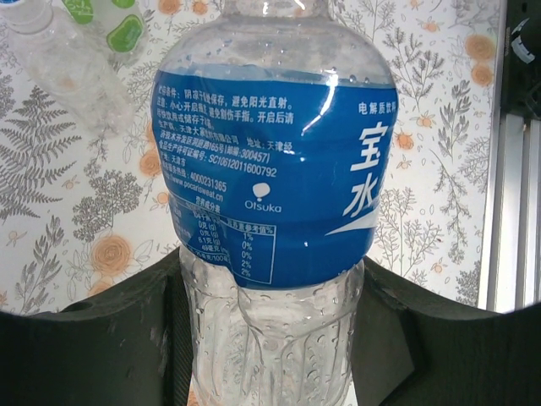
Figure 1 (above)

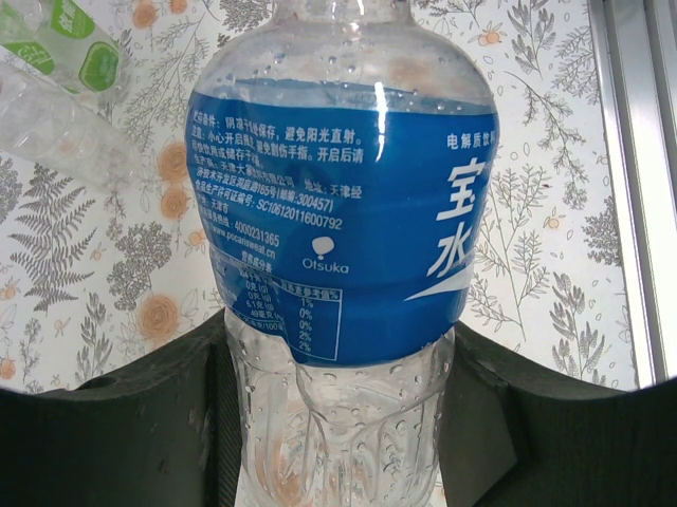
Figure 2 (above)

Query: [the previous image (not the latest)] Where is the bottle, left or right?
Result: Left.
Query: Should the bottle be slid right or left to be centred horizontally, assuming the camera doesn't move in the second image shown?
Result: Right.
